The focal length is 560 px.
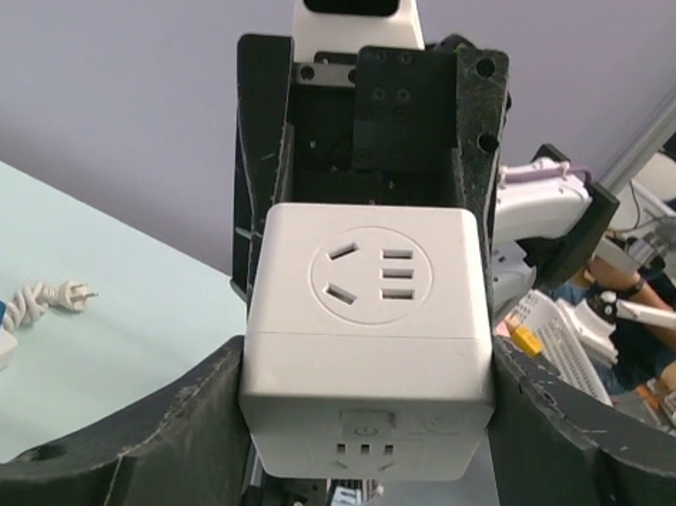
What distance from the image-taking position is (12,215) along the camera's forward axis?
667 millimetres

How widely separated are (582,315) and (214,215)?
1.024m

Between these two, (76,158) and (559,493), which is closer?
(559,493)

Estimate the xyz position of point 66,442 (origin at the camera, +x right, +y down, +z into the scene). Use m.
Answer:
(-0.040, 0.028, 0.084)

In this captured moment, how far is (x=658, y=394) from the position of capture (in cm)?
390.5

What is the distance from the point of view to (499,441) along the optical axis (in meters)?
0.123

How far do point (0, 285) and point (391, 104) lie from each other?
501 mm

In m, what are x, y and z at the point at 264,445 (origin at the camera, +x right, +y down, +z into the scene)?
(-0.019, 0.051, 0.145)

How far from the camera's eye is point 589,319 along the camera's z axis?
1.399 metres

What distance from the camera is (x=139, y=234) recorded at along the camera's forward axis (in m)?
0.771

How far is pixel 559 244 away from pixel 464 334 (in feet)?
1.428

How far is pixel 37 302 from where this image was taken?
57.2cm

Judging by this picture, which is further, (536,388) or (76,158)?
(76,158)

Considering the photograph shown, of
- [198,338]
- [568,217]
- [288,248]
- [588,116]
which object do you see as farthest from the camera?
[588,116]

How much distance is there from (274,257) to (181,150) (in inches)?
26.32

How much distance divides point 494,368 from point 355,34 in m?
0.175

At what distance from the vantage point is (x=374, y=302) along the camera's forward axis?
137 mm

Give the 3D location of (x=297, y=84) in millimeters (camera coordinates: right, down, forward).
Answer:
(-16, -69, 234)

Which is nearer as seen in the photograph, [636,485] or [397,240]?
[636,485]

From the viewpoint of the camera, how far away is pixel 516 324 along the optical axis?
108.5cm

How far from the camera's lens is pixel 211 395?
108 millimetres

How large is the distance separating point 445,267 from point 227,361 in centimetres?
5.9

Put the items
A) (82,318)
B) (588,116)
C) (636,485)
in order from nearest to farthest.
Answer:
1. (636,485)
2. (82,318)
3. (588,116)
